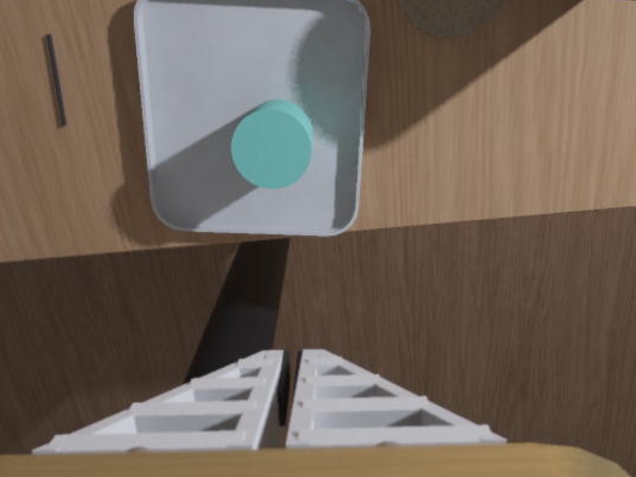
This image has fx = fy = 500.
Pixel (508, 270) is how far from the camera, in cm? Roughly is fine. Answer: The camera is 140 centimeters from pixel (508, 270).
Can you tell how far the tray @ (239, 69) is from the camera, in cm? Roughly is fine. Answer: 37 centimeters or so.
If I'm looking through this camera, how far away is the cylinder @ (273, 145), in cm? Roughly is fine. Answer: About 33 centimeters.
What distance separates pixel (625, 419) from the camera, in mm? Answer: 1591 millimeters from the camera.
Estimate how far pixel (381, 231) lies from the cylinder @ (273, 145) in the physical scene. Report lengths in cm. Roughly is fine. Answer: About 105 centimeters apart.
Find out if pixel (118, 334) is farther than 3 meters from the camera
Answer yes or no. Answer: No
